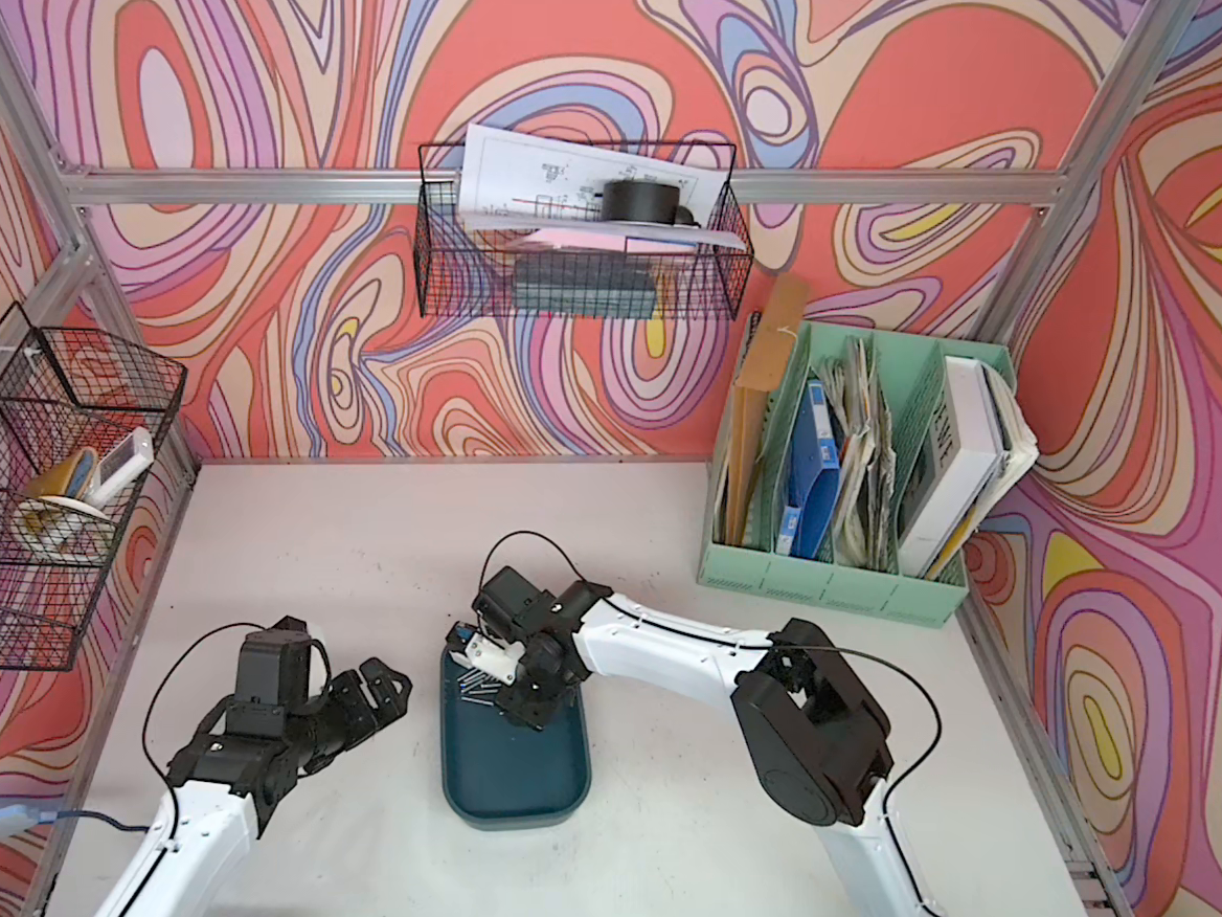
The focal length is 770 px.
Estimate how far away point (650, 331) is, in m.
1.102
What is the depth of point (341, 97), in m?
0.861
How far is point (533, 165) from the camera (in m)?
0.863
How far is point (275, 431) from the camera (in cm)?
122.3
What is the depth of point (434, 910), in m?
0.833
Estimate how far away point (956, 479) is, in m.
0.895
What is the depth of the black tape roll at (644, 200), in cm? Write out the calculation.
Opposite edges: (599, 196), (688, 205)
Physical span ≈ 9.6 cm
Span in the image = √((688 − 599)² + (205 − 196)²) = 89 px
Distance from the camera = focal length × physical span ÷ span in the image = 770 × 9.6 ÷ 89 = 83.1 cm
